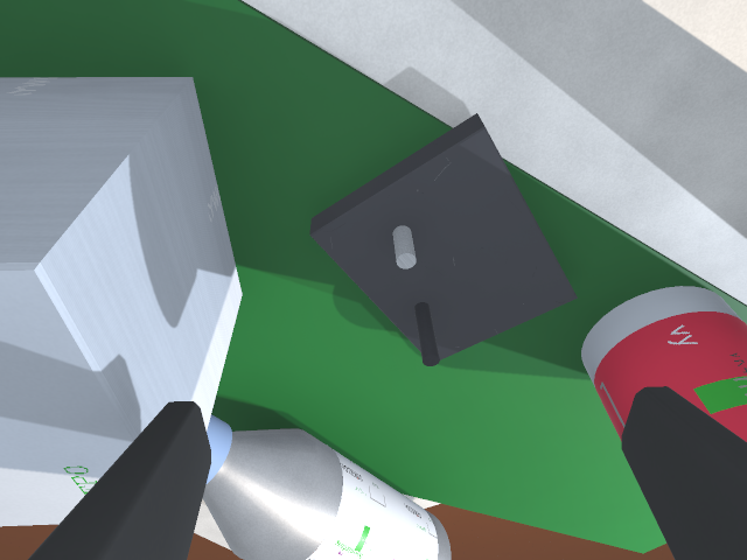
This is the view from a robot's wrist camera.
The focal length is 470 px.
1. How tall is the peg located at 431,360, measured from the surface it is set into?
0.026 metres
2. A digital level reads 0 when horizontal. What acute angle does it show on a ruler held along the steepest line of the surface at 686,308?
89°
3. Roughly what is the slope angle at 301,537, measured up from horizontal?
35°
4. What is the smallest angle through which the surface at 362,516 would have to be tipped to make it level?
71°
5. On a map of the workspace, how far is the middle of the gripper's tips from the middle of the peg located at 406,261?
0.007 metres
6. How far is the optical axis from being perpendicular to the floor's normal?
50°
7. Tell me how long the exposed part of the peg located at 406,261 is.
0.015 metres
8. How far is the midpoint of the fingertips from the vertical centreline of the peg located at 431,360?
0.042 metres
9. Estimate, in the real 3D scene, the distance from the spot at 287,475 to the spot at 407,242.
0.122 metres
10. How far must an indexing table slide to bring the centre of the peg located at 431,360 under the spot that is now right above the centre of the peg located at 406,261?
0.036 metres
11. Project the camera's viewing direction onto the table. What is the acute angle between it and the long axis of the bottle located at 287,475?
33°
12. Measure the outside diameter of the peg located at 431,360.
0.006 metres
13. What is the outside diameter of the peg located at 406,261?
0.006 metres
